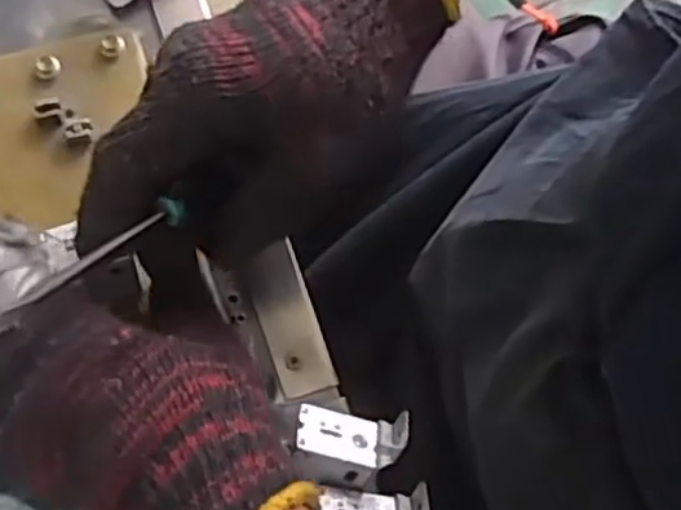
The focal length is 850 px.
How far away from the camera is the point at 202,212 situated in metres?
0.334

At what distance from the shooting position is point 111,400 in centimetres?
28.2

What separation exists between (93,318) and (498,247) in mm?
198

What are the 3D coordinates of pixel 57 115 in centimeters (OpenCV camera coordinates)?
(-13.3, -6.5, 39.4)

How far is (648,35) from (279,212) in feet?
0.729

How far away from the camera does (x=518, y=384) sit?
1.231ft

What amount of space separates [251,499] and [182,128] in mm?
126

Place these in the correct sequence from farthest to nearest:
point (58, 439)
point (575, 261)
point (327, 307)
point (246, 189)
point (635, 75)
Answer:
point (327, 307)
point (635, 75)
point (575, 261)
point (246, 189)
point (58, 439)

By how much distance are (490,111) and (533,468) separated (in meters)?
0.211

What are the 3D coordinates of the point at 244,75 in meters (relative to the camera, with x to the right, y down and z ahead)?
(-0.033, -0.060, 0.290)

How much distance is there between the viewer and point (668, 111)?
0.991ft

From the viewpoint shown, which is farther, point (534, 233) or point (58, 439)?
point (534, 233)

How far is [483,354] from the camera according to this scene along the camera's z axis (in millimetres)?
400

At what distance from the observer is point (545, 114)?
45.2 cm

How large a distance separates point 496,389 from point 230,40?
0.636 feet

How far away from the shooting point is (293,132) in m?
0.298

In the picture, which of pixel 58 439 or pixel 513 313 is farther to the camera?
pixel 513 313

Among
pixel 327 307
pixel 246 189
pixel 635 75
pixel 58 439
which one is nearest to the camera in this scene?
pixel 58 439

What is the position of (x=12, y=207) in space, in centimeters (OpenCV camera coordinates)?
(-15.1, -2.2, 38.2)

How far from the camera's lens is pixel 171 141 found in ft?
0.955

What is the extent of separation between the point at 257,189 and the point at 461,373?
0.497 feet

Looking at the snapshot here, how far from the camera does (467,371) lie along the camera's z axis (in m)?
0.408
